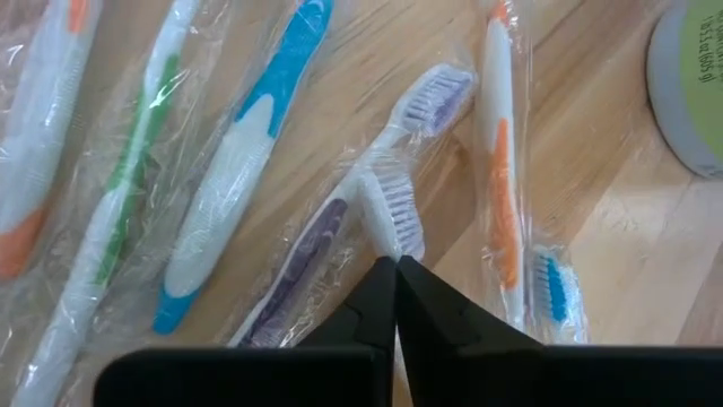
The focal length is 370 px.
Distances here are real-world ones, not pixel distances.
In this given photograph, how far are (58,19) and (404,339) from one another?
122 mm

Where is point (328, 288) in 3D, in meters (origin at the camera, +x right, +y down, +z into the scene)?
(-0.011, 0.026, 0.118)

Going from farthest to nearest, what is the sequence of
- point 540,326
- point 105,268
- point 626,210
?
1. point 626,210
2. point 540,326
3. point 105,268

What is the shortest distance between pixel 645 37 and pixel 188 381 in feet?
0.894

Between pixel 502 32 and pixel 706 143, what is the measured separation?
0.420ft

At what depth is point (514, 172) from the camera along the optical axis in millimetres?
156

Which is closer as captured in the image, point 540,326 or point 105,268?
point 105,268

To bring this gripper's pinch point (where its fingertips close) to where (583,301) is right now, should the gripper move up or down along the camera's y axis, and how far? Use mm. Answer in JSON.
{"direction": "down", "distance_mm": 24}

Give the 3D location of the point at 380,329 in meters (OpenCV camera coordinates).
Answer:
(0.003, 0.021, 0.063)

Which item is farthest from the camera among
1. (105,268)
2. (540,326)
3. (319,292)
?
(540,326)

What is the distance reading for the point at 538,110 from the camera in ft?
0.544

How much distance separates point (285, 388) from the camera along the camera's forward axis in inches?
1.40

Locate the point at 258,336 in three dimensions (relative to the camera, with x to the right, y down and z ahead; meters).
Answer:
(-0.031, 0.038, 0.106)

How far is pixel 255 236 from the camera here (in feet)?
0.362

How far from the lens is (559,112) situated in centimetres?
17.1

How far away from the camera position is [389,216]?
0.120m

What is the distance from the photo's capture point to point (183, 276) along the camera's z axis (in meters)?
0.101

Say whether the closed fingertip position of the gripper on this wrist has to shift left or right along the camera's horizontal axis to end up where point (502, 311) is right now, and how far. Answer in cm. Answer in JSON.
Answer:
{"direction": "right", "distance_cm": 4.3}

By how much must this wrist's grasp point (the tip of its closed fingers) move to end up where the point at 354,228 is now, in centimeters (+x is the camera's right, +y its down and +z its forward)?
(-1.3, -1.2, 1.3)

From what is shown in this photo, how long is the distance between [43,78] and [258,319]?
0.277 ft

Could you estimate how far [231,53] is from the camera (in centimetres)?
11.3

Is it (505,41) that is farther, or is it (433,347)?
(505,41)

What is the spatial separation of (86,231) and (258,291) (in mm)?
47

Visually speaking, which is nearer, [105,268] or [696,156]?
[105,268]

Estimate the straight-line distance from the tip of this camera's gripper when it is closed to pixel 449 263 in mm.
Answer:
35

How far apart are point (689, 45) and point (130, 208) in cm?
25.4

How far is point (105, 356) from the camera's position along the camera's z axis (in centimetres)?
9.2
